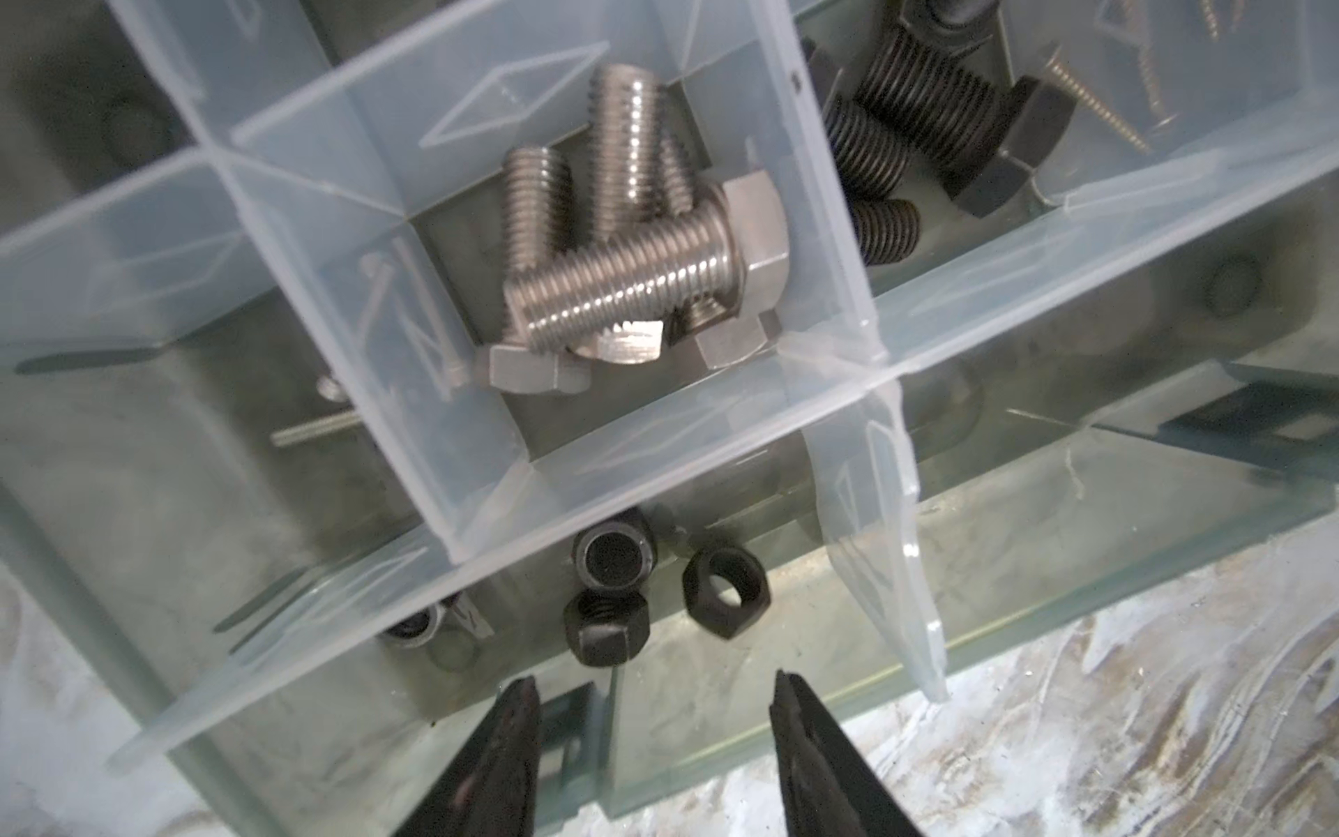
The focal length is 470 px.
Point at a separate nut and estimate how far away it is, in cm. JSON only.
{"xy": [727, 562], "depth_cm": 13.3}
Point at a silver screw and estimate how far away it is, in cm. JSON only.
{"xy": [1053, 68], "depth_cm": 10.1}
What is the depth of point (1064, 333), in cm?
13.1
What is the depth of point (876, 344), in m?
0.071
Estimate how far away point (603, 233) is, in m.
0.094
